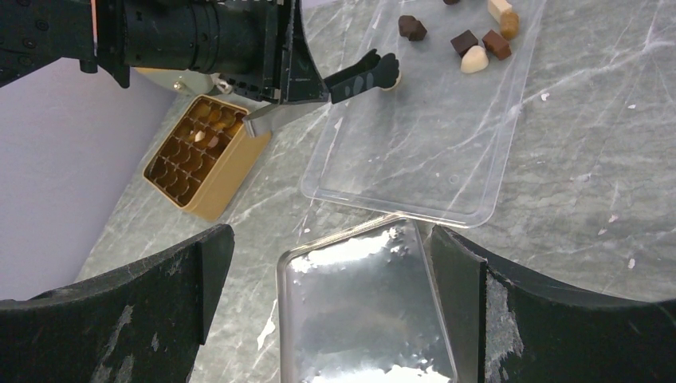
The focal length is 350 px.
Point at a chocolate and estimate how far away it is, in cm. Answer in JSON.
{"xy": [496, 44], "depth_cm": 40.9}
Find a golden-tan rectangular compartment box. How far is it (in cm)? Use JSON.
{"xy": [202, 161], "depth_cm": 54.6}
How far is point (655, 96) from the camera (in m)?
0.321
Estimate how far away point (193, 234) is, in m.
0.559
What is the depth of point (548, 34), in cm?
40.4
